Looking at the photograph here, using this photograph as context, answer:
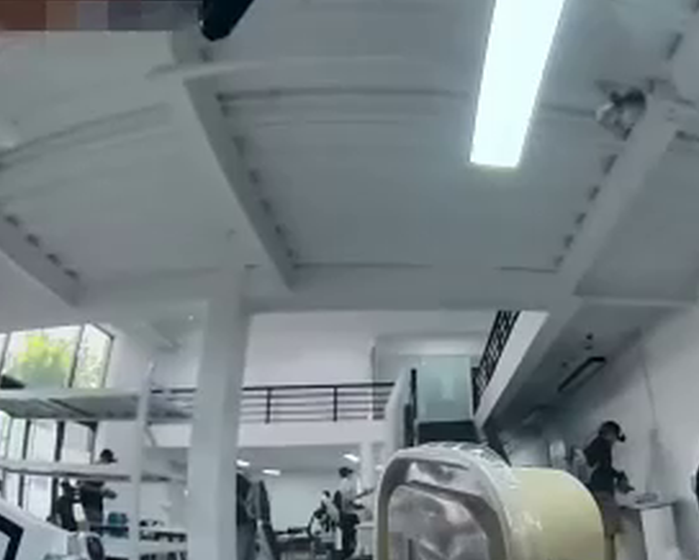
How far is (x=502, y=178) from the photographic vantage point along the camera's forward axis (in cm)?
220.0

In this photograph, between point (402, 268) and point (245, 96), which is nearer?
point (245, 96)

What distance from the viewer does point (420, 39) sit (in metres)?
1.658

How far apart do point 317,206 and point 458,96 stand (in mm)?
1145

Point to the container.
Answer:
(476,525)

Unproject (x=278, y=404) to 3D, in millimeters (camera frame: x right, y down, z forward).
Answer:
(-1198, 1914, 6410)

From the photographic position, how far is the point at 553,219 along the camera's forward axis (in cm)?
237.8

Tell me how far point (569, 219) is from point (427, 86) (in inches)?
50.77

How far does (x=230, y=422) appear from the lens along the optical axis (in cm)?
278.8

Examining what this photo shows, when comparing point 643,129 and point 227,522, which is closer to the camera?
point 643,129

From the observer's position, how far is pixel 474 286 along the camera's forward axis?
9.472 feet

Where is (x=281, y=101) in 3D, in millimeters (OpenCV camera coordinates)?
(-370, -869, 2051)

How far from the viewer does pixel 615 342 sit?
149.29 inches

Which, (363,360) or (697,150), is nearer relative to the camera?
(697,150)

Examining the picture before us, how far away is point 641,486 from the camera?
2.995 metres

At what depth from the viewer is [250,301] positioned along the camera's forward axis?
324.1 centimetres

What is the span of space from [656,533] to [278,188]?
3.900 m

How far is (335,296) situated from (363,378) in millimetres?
3215
